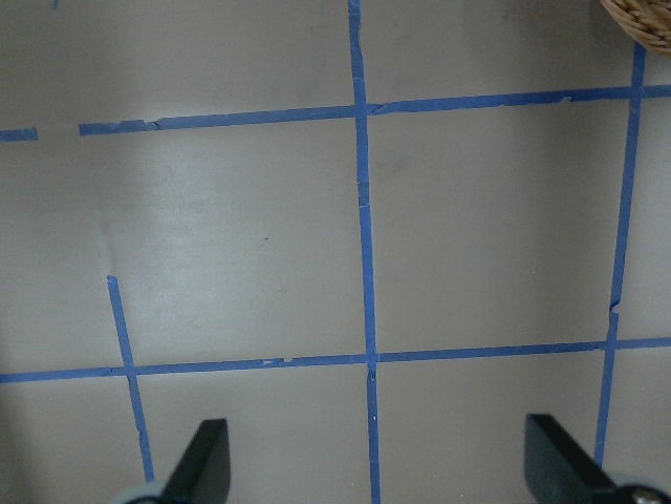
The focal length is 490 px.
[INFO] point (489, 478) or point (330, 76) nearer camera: point (330, 76)
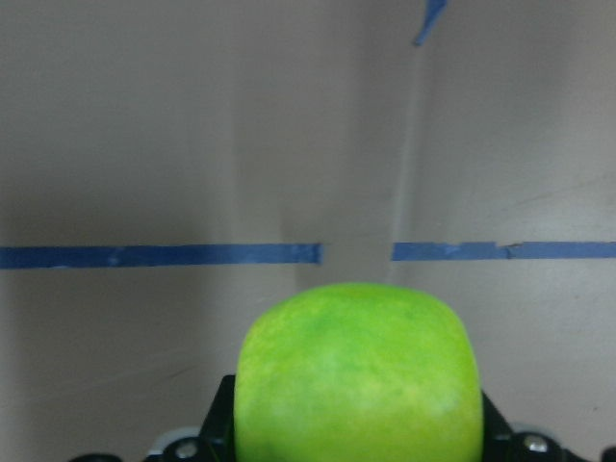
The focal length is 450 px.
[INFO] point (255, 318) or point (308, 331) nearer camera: point (308, 331)
